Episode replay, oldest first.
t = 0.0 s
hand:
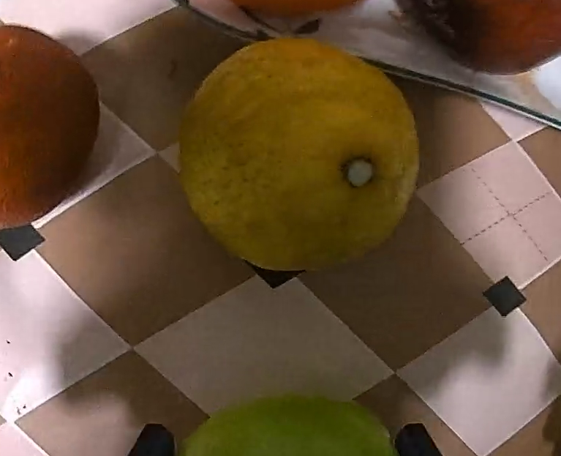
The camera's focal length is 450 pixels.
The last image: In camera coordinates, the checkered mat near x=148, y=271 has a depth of 131 mm.
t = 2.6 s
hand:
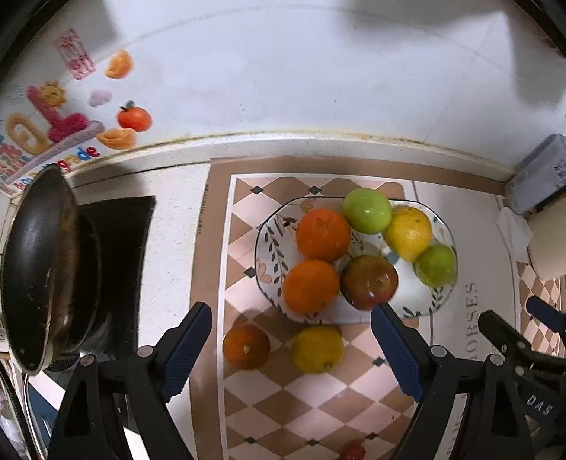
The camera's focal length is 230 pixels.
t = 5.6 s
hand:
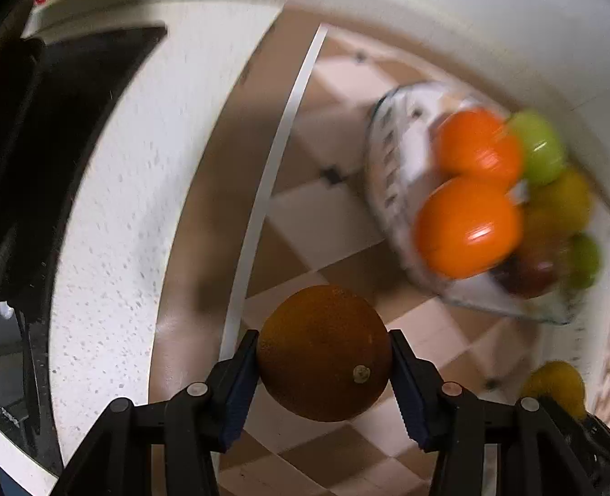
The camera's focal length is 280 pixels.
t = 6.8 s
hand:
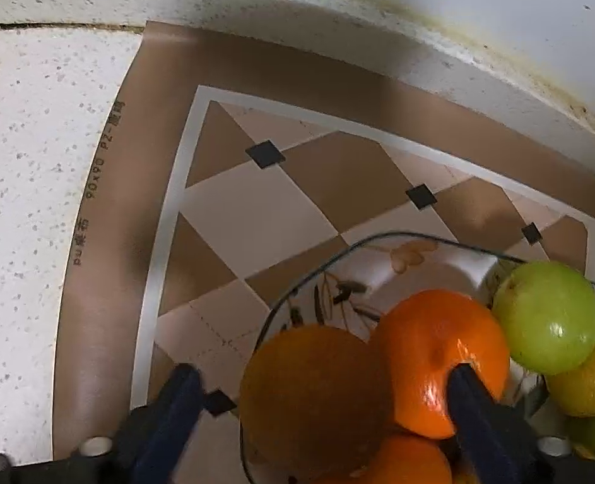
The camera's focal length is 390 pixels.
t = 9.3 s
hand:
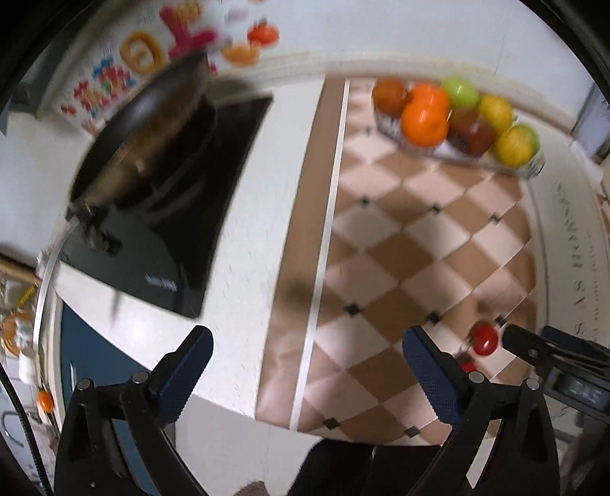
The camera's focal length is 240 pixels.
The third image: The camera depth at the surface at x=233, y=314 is 147 mm.
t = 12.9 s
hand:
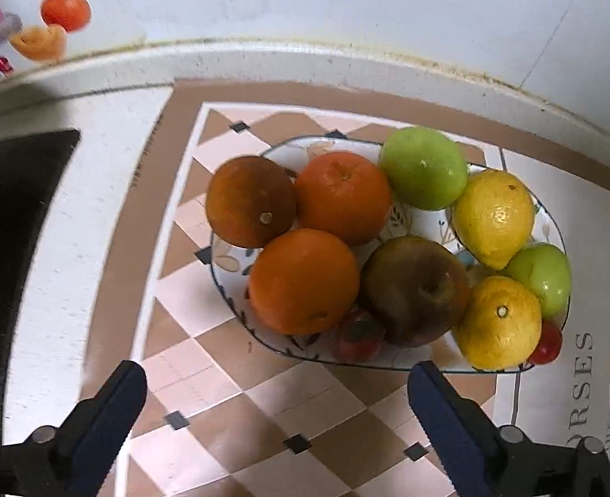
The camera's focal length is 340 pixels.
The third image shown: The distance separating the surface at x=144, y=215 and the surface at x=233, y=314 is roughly 79 mm.
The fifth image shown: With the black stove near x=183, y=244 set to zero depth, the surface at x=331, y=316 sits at -65 mm.
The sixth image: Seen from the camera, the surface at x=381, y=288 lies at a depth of 179 mm.
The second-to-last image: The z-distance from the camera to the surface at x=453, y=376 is 64 mm.
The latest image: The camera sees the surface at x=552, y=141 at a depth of 298 mm.
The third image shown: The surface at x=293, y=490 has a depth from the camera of 133 mm.
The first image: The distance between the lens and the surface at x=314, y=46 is 96 mm.
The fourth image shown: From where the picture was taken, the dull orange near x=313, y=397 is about 108 mm away.
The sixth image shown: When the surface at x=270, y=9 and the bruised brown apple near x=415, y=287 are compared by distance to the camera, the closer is the bruised brown apple near x=415, y=287.
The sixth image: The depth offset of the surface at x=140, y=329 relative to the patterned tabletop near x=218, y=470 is 31 mm.
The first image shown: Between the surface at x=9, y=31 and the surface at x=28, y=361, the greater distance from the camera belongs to the surface at x=28, y=361.
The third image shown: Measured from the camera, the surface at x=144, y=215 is 146 mm away.
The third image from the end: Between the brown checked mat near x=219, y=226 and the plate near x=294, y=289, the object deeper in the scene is the brown checked mat.
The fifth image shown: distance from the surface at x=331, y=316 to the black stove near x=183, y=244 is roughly 221 mm
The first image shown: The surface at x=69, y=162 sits 103 mm from the camera.
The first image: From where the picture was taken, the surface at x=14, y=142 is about 86 mm away.
